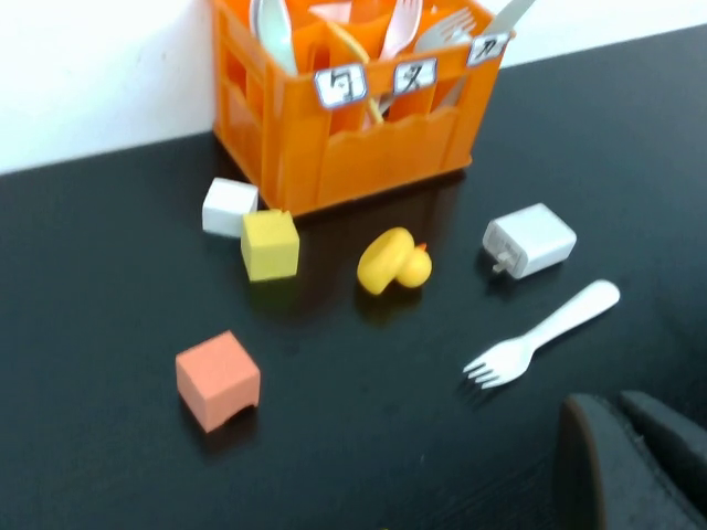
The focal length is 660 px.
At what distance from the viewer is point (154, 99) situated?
1.829 feet

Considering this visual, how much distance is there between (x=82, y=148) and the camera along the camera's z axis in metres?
0.556

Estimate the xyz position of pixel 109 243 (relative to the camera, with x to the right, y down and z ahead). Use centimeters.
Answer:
(-17.7, -2.4, 49.6)

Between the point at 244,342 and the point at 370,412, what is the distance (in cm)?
9.7

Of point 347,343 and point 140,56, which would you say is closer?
point 347,343

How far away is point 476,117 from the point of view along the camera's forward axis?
22.54 inches

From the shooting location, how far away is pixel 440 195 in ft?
1.917

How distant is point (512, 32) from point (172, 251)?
30.6 centimetres

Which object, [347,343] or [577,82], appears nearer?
[347,343]

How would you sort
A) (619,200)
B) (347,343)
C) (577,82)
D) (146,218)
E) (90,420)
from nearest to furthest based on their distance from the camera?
(90,420)
(347,343)
(146,218)
(619,200)
(577,82)

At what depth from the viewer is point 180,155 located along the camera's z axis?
0.577 meters

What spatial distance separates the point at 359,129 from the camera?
19.96 inches

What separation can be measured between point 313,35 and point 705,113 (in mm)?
471

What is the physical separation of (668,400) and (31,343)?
1.393ft

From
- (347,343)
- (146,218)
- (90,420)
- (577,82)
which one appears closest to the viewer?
(90,420)

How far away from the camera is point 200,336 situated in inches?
17.71

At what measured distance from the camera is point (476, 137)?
2.138 feet

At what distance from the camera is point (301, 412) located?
1.377ft

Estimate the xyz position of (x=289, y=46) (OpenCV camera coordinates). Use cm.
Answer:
(-4.2, -16.3, 47.8)

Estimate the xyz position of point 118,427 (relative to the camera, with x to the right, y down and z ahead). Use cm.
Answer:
(-13.6, 9.0, 39.7)

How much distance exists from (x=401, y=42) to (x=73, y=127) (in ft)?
0.886

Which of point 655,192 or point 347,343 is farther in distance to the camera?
point 655,192

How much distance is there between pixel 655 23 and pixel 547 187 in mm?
404
